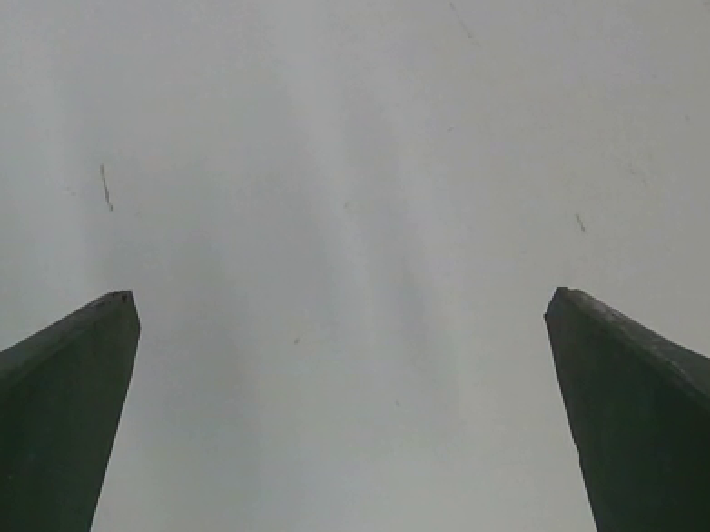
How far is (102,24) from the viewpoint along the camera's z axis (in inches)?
14.62

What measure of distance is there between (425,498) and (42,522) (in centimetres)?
25.7

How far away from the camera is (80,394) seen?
119 millimetres

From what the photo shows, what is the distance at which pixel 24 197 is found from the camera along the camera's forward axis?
359 mm

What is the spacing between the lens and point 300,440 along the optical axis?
34.3 cm

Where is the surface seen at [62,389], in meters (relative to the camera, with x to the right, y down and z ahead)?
(-0.045, 0.019, 0.111)

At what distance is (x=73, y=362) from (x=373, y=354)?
0.241 m

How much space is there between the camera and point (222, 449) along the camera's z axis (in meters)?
0.343

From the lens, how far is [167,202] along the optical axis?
358 millimetres

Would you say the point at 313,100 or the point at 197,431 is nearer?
the point at 197,431

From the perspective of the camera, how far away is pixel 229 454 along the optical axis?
1.123ft

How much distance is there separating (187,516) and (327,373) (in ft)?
0.301

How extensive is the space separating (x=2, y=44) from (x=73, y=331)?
318mm

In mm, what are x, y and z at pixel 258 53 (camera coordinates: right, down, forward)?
(-51, -113, 369)

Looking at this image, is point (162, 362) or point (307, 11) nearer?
point (162, 362)

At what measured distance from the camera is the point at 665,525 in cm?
9.7

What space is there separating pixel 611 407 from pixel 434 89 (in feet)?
0.911

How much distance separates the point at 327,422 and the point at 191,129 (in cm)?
16.2

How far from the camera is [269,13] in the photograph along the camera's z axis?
37.2 centimetres

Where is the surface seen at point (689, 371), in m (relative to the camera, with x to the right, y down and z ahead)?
(0.045, 0.014, 0.097)
